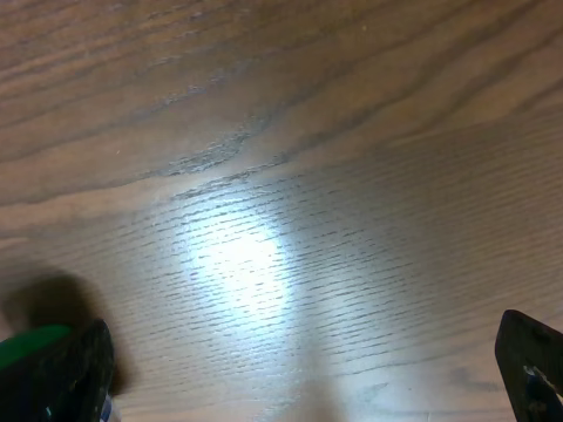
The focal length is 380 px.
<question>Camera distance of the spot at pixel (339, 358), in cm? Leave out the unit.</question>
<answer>26.8</answer>
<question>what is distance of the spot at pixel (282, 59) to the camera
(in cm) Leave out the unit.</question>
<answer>18.3</answer>
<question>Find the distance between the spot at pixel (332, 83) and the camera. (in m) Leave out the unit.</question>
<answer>0.187</answer>
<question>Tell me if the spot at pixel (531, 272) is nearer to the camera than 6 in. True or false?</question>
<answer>False</answer>
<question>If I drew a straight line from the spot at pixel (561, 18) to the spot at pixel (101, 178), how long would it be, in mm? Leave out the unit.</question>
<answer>244</answer>
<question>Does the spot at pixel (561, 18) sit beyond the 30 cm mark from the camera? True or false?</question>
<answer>False</answer>
